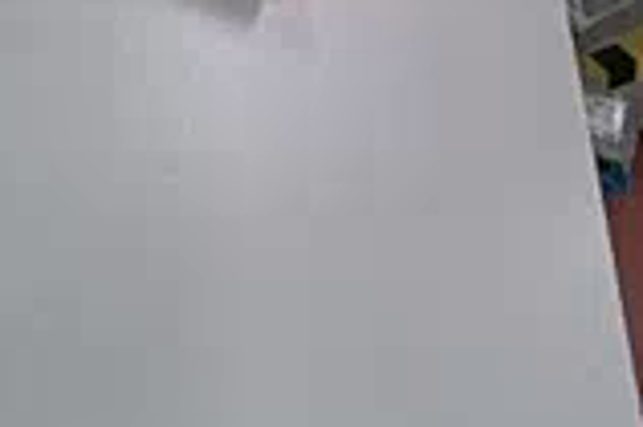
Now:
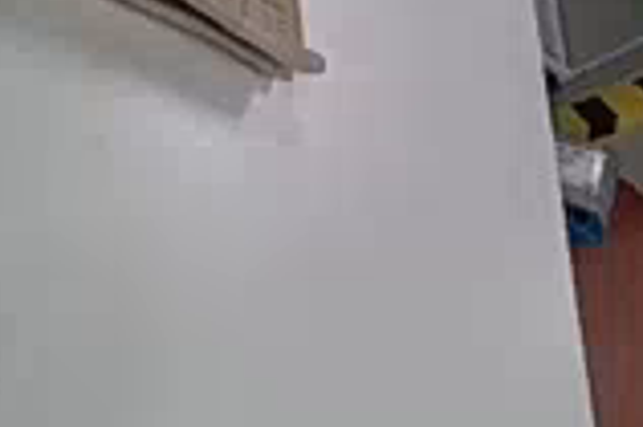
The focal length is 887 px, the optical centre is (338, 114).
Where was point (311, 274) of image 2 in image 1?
[334, 178]
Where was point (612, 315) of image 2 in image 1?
[638, 263]
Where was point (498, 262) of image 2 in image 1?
[524, 173]
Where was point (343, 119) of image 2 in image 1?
[361, 27]
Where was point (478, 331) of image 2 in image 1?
[506, 240]
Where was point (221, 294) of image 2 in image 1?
[244, 194]
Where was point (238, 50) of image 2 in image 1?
out of view
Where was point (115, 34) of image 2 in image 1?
out of view
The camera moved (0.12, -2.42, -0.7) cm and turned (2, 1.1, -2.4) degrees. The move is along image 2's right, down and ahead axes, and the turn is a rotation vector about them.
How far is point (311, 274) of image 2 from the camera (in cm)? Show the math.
Same point in image 1: (334, 178)
Lens distortion: small
Corrected for the turn = (334, 178) rotated by (-2, -1.1, 2.4) degrees = (314, 209)
Disparity in y = 209 - 274 = -65 px
Pixels from centre = 209 - 114 = 95 px
Depth = (focal length * move down - pixels from centre * move ahead) / disparity = (887 * (-2.42) - 95 * (-0.7)) / (-65) = (-2146.54 - (-66.5)) / (-65) = -2080.04 / (-65) = 32.0 cm
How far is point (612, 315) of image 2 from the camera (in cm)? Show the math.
Same point in image 1: (638, 263)
Lens distortion: small
Corrected for the turn = (638, 263) rotated by (-2, -1.1, 2.4) degrees = (614, 306)
Disparity in y = 306 - 315 = -9 px, too small to triangulate
Depth by eye: about 233.1 cm
